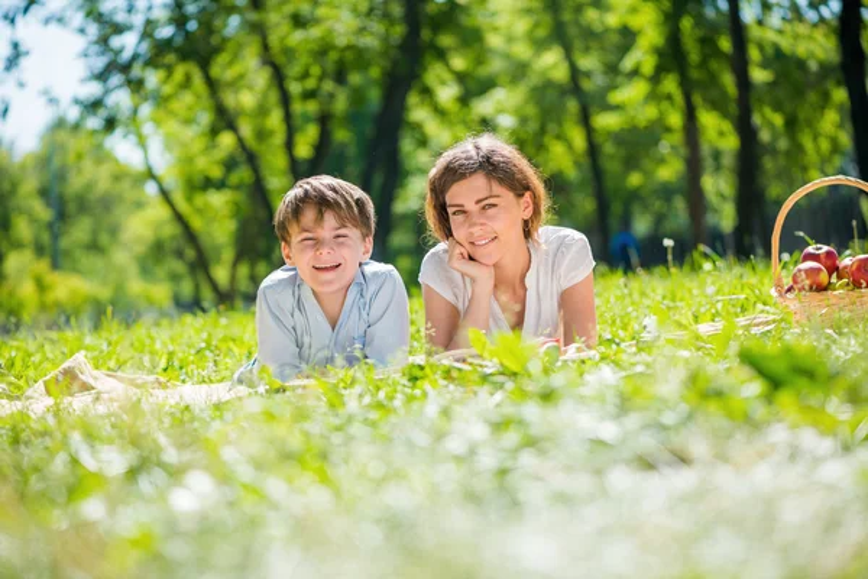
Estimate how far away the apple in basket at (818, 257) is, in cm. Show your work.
Edges: (803, 250), (838, 267)
Actual size ≈ 20.8 cm
Size in the image = sqrt((838 - 803)^2 + (267 - 250)^2) = 39 px
Focal length ≈ 960 px
Distance from the camera = focal length * actual size / size in the image = 960 * 20.8 / 39 = 512.0 cm
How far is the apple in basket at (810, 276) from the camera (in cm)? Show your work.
Edges: (791, 276), (830, 276)
Actual size ≈ 19.5 cm
Size in the image = 830 - 791 = 39 px
Distance from the camera = focal length * actual size / size in the image = 960 * 19.5 / 39 = 480.0 cm
